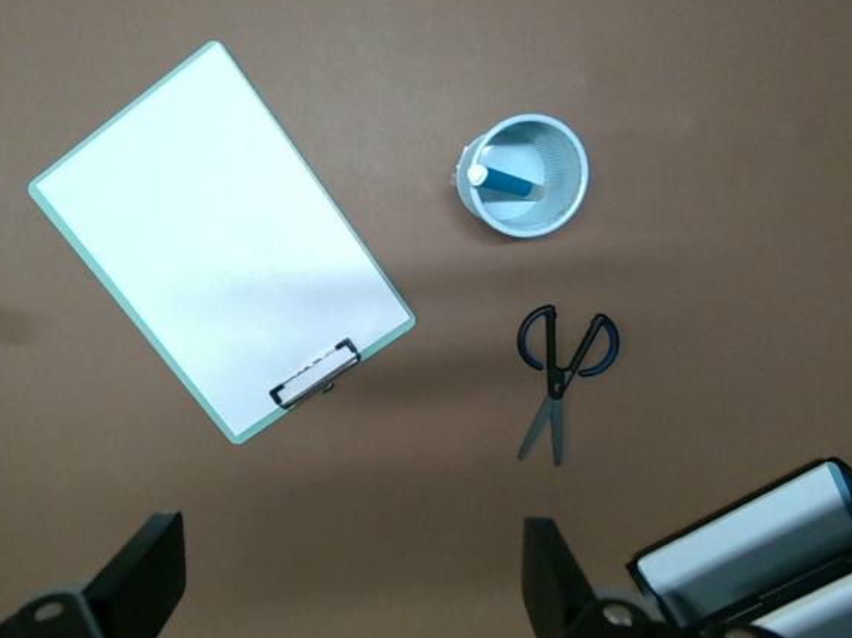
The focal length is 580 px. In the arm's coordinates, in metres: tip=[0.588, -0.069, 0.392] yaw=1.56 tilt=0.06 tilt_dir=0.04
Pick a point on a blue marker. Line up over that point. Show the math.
Blue marker: at (485, 177)
Where the gripper would land: (379, 309)
Gap right in the image ≈ 0.078 m
Gap up in the image ≈ 0.114 m
Image right, in the arm's axes = (cos(yaw), sin(yaw)) = (cos(1.56), sin(1.56)) = (0.011, 1.000)
Image up, in the arm's axes = (-sin(yaw), cos(yaw)) = (-1.000, 0.011)
Move = gap right × image right + gap up × image up = 0.078 × (0.011, 1.000) + 0.114 × (-1.000, 0.011) = (-0.113, 0.079) m
Target = tip + move = (0.588, -0.069) + (-0.113, 0.079) = (0.475, 0.010) m
Length of the move = √((-0.113)² + 0.079²) = 0.138 m
Lined up before the move (within 0.02 m)? 0.138 ≥ 0.02, so no
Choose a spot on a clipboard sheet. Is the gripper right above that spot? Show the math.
Clipboard sheet: at (189, 202)
Where the gripper would land: (379, 309)
Gap right in the image ≈ -0.173 m
Gap up in the image ≈ 0.101 m
Image right, in the arm's axes = (cos(yaw), sin(yaw)) = (cos(1.56), sin(1.56)) = (0.011, 1.000)
Image up, in the arm's axes = (-sin(yaw), cos(yaw)) = (-1.000, 0.011)
Move = gap right × image right + gap up × image up = -0.173 × (0.011, 1.000) + 0.101 × (-1.000, 0.011) = (-0.103, -0.172) m
Target = tip + move = (0.588, -0.069) + (-0.103, -0.172) = (0.485, -0.241) m
Length of the move = √((-0.103)² + (-0.172)²) = 0.200 m
Lined up (within 0.02 m)? 0.200 ≥ 0.02, so no
